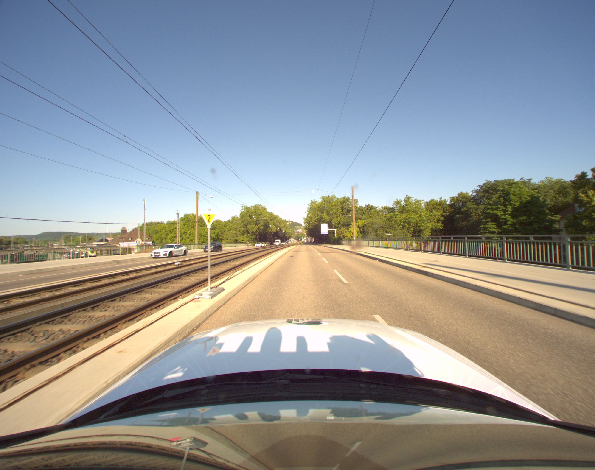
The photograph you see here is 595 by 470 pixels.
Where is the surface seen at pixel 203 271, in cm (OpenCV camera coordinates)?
(-455, 172, 1032)

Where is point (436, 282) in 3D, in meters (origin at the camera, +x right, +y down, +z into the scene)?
(4.31, 1.53, 7.11)

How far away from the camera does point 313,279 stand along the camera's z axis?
7.76m

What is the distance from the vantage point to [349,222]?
59905 millimetres

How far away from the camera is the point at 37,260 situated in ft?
55.9

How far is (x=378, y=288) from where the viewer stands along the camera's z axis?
6.21 metres

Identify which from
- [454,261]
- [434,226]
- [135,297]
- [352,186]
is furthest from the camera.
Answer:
[434,226]

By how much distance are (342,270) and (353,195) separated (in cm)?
3499

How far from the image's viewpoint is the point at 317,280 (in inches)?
297

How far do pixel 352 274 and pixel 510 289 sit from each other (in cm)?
454

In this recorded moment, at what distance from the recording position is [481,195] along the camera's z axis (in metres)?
45.7

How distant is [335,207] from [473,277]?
6298 centimetres

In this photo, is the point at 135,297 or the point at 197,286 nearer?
the point at 135,297

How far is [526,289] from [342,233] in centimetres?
5063

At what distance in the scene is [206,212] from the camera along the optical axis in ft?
17.2

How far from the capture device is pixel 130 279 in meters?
8.11

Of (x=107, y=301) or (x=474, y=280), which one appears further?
(x=474, y=280)

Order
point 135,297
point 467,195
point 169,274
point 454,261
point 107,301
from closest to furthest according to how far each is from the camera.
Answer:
point 107,301, point 135,297, point 169,274, point 454,261, point 467,195

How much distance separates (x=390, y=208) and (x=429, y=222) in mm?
11791

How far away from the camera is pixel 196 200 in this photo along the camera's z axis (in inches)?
1721

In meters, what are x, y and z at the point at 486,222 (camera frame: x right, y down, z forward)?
(29.31, -1.77, 35.20)

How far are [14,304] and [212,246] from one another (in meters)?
30.6

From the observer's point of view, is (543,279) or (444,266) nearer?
(543,279)
